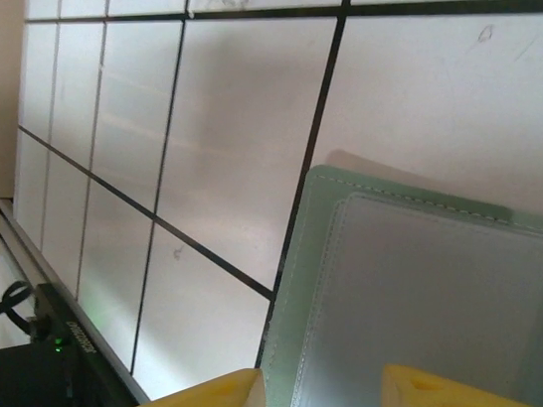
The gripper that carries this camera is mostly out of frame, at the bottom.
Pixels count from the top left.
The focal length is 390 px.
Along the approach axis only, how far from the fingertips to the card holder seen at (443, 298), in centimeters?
Approximately 1.6 cm
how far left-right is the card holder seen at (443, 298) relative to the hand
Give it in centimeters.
3.1 cm right
